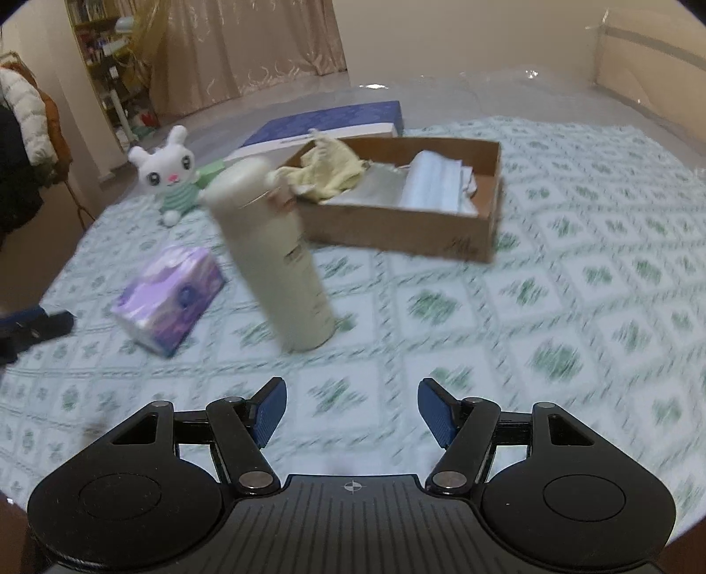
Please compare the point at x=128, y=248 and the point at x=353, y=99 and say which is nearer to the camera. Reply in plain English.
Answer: The point at x=128, y=248 is closest.
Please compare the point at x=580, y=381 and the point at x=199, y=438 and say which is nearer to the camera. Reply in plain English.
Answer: The point at x=199, y=438 is closest.
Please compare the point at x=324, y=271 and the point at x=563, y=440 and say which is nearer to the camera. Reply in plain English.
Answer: The point at x=563, y=440 is closest.
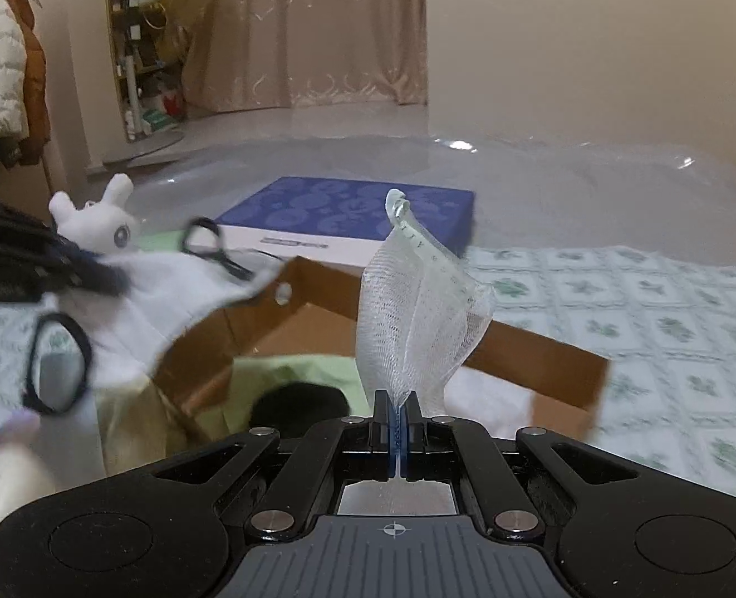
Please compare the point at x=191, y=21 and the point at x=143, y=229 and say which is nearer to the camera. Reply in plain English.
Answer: The point at x=143, y=229 is closest.
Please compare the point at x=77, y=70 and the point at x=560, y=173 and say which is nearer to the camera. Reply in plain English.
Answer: The point at x=560, y=173 is closest.
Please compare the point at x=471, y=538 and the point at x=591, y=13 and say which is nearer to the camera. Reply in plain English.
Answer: The point at x=471, y=538 is closest.
